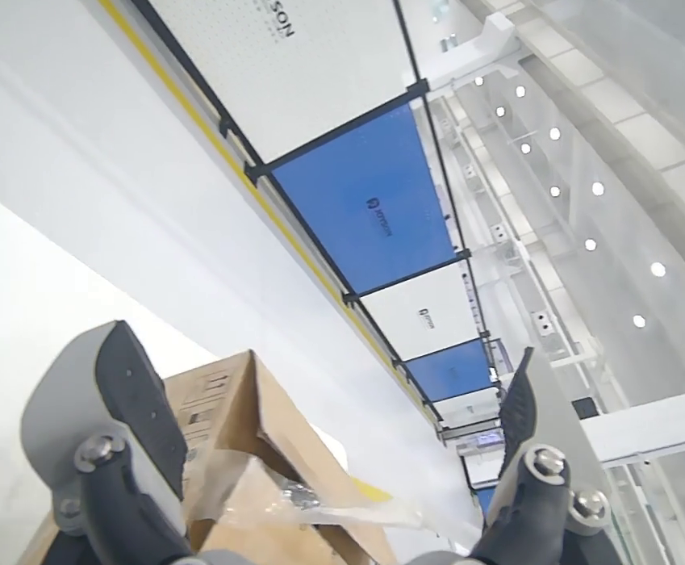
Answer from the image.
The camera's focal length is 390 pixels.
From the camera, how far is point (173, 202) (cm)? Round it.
165 centimeters.

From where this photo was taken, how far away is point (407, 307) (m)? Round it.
3.78 meters.

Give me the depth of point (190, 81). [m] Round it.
2.20 meters.

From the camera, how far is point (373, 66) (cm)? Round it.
216 centimeters.

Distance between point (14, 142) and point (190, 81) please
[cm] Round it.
137 centimeters.

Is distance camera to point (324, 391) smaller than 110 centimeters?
Nope.

